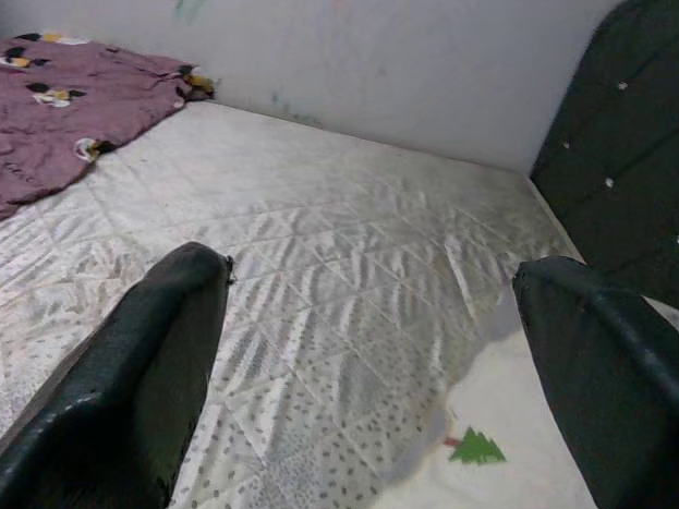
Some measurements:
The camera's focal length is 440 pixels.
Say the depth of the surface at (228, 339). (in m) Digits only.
0.60
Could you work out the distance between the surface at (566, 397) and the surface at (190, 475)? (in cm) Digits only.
46
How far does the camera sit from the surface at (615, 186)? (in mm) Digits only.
939
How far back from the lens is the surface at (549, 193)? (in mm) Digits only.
1200
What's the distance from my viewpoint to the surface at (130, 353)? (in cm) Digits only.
6
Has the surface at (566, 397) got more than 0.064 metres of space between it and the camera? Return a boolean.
True
